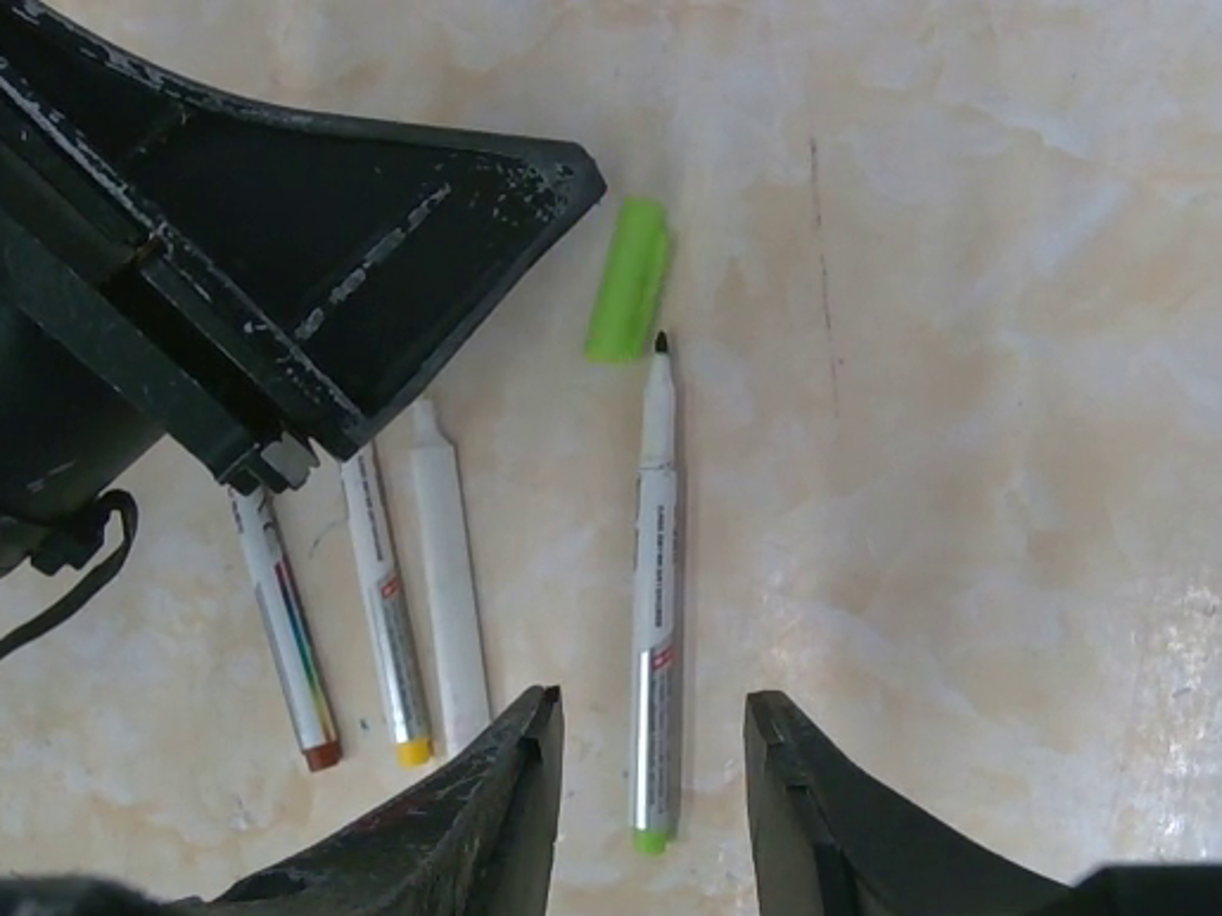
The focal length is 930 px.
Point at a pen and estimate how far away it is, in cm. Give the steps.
Position in the image: (651, 739)
Edge pixels: (651, 853), (656, 340)
Size in pixels = sqrt((656 - 651)**2 + (853 - 340)**2) = 513 px
Physical size ~ 13.6 cm
Depth = focal length * physical size / size in pixels = 930 * 13.6 / 513 = 24.7 cm
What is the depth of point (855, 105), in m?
0.22
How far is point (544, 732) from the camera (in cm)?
12.5
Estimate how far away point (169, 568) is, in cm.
30.5
